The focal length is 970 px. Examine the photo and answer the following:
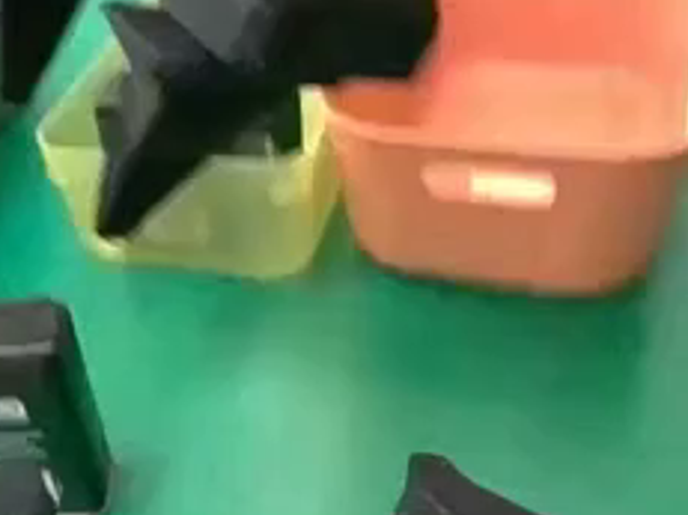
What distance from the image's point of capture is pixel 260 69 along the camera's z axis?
20.0 cm

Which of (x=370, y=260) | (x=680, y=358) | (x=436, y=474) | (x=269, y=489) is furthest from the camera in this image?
(x=370, y=260)

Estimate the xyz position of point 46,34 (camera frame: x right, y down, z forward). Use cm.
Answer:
(-9.6, -7.3, 30.6)

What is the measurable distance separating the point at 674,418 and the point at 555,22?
25.4cm

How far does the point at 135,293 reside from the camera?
444mm

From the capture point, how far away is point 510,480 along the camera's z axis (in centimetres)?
36.2

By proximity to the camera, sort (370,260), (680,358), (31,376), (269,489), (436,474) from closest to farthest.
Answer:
1. (436,474)
2. (31,376)
3. (269,489)
4. (680,358)
5. (370,260)

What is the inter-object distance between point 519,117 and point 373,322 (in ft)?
0.576

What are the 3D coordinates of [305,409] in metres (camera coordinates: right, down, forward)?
(-0.016, 0.061, 0.387)

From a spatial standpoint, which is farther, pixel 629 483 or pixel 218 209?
pixel 218 209

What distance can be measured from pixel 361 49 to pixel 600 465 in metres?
0.213

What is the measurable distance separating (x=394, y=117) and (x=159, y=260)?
14.6 centimetres

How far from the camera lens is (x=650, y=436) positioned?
1.244 feet

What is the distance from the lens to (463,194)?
40.5 cm

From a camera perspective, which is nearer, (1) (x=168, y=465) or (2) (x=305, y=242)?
(1) (x=168, y=465)

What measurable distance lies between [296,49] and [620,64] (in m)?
0.391

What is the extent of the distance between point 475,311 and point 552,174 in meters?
0.074

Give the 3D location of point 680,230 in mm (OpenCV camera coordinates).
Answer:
(145, -10, 473)

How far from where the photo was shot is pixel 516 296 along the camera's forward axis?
0.440 meters

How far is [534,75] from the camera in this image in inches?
22.44

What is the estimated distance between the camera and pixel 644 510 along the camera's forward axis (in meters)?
0.352

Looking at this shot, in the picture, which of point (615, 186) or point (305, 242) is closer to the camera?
point (615, 186)

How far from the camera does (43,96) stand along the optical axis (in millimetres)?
598
